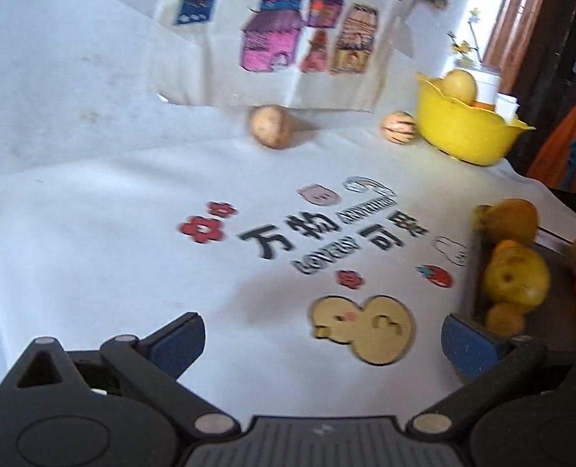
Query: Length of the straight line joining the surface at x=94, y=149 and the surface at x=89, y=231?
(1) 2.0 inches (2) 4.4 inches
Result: 2
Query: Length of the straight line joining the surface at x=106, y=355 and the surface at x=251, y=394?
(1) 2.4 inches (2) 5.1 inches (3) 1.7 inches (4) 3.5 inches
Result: 4
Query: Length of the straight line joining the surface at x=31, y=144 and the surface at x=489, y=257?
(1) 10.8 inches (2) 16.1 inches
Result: 2
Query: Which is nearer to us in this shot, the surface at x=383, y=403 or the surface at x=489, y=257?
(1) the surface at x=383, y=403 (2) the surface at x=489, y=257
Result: 1
